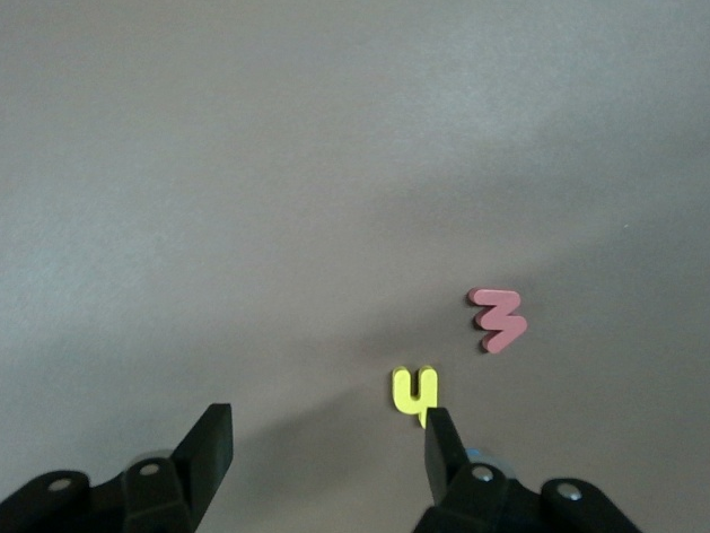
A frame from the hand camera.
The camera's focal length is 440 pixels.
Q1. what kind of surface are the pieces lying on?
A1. plain, smooth grey surface

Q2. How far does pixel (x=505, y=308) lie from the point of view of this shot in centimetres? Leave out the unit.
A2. 22.9

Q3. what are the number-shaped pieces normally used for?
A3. They're normally used to help kids learn numbers and counting.

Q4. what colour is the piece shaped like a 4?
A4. yellow

